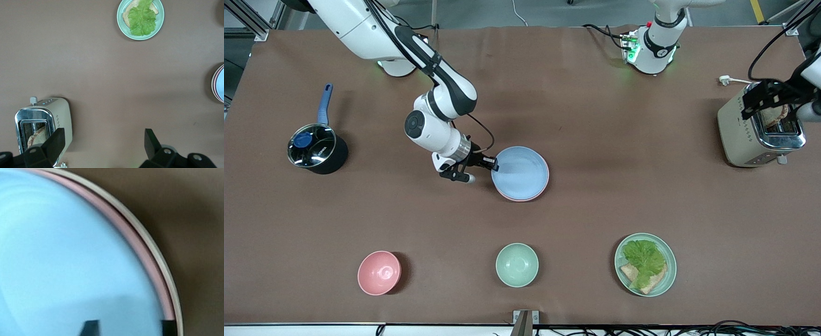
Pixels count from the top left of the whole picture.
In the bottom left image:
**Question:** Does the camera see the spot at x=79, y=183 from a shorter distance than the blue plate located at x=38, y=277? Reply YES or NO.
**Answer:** YES

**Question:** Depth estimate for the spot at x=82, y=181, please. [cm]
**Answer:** 20.1 centimetres

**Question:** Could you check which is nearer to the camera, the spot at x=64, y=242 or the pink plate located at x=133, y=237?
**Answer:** The pink plate located at x=133, y=237

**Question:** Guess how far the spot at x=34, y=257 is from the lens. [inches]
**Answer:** 9.1 inches

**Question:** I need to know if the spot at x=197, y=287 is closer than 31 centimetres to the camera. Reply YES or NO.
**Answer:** YES

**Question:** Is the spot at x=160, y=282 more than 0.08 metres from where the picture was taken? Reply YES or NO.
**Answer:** YES

